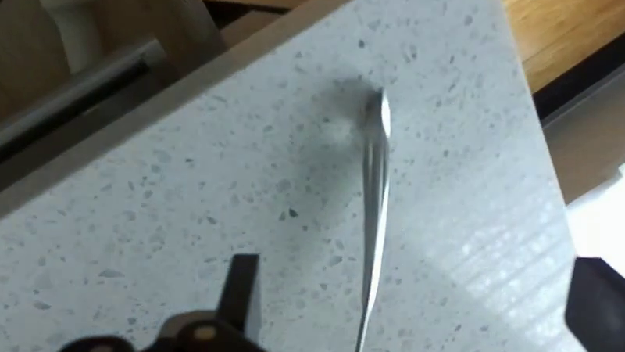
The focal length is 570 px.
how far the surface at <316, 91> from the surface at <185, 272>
around 3.2 in
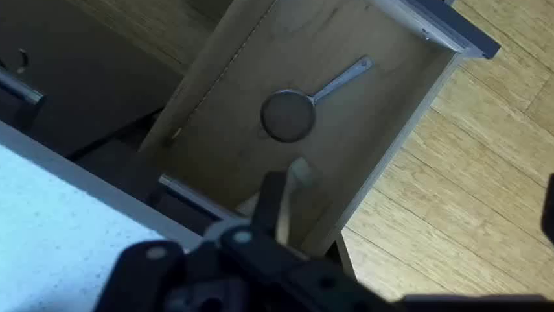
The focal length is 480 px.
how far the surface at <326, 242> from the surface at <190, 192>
around 10.0 in
